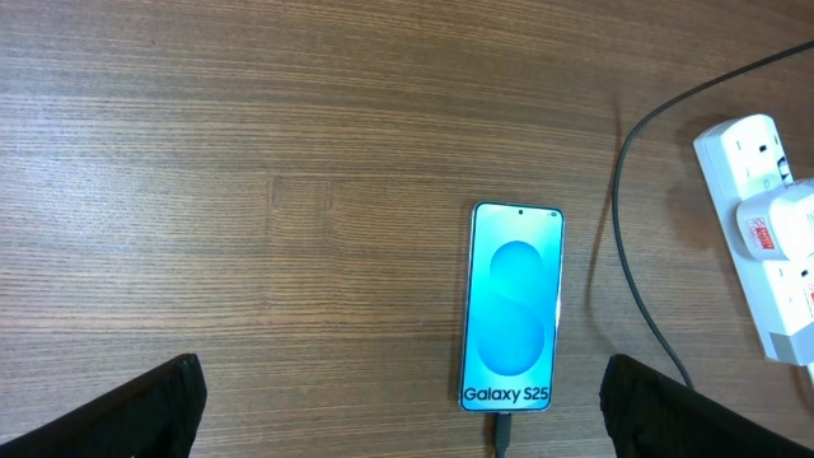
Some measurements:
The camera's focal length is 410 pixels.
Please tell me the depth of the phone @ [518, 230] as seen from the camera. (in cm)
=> 29.1
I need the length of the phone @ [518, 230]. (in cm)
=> 14.6
